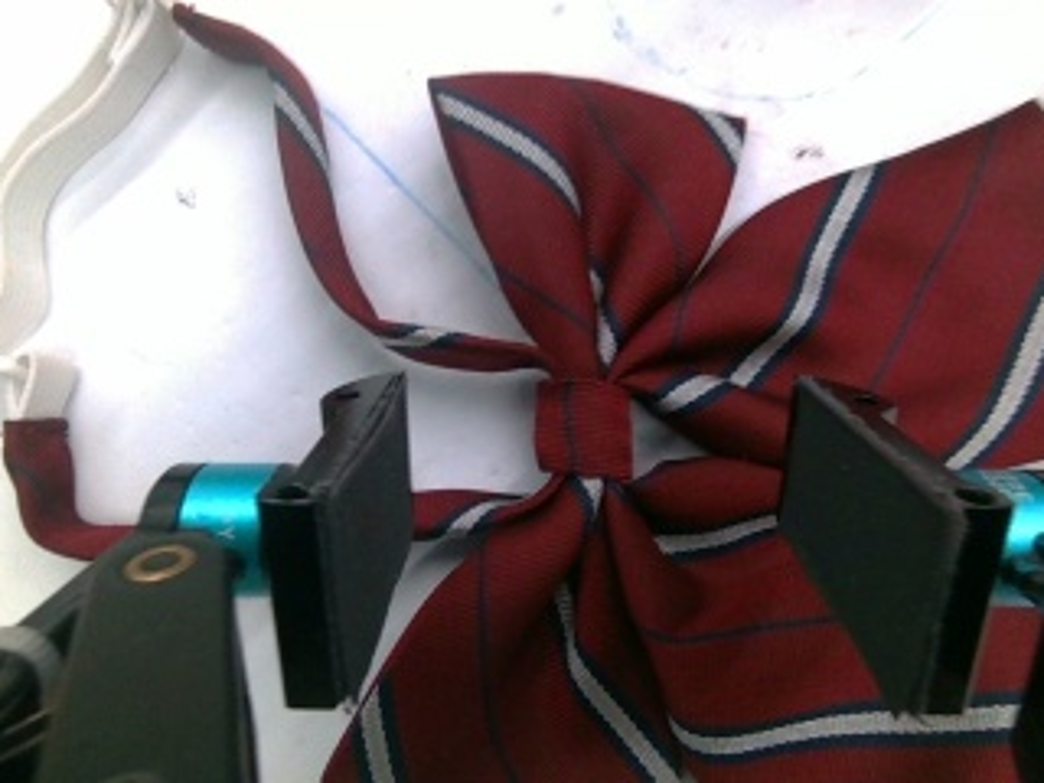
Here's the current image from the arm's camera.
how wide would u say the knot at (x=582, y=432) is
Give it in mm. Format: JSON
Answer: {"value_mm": 15}
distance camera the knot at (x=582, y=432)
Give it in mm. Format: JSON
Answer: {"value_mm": 114}
